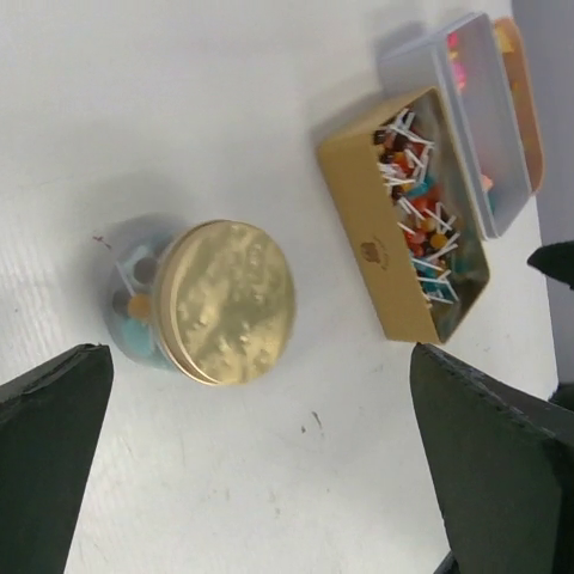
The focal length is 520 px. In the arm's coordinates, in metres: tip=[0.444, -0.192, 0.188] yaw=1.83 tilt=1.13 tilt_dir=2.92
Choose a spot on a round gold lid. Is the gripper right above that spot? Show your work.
Round gold lid: at (223, 304)
Spot straight below the gripper: (44, 343)
Gap right in the image ≈ 0.058 m
Gap up in the image ≈ 0.020 m
Image right, in the arm's axes = (cos(yaw), sin(yaw)) = (cos(1.83), sin(1.83)) = (-0.256, 0.967)
Image up, in the arm's axes = (-sin(yaw), cos(yaw)) = (-0.967, -0.256)
Move = gap right × image right + gap up × image up = 0.058 × (-0.256, 0.967) + 0.020 × (-0.967, -0.256) = (-0.034, 0.051) m
Goal = tip + move = (0.444, -0.192) + (-0.034, 0.051) = (0.410, -0.141) m
Length of the move = √((-0.034)² + 0.051²) = 0.061 m
Lined up (within 0.02 m)? 0.061 ≥ 0.02, so no
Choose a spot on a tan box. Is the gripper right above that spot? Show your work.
Tan box: at (419, 322)
Spot straight below the gripper: (44, 343)
Gap right in the image ≈ 0.281 m
Gap up in the image ≈ 0.011 m
Image right, in the arm's axes = (cos(yaw), sin(yaw)) = (cos(1.83), sin(1.83)) = (-0.256, 0.967)
Image up, in the arm's axes = (-sin(yaw), cos(yaw)) = (-0.967, -0.256)
Move = gap right × image right + gap up × image up = 0.281 × (-0.256, 0.967) + 0.011 × (-0.967, -0.256) = (-0.083, 0.269) m
Goal = tip + move = (0.444, -0.192) + (-0.083, 0.269) = (0.361, 0.077) m
Length of the move = √((-0.083)² + 0.269²) = 0.282 m
Lined up (within 0.02 m)? 0.282 ≥ 0.02, so no
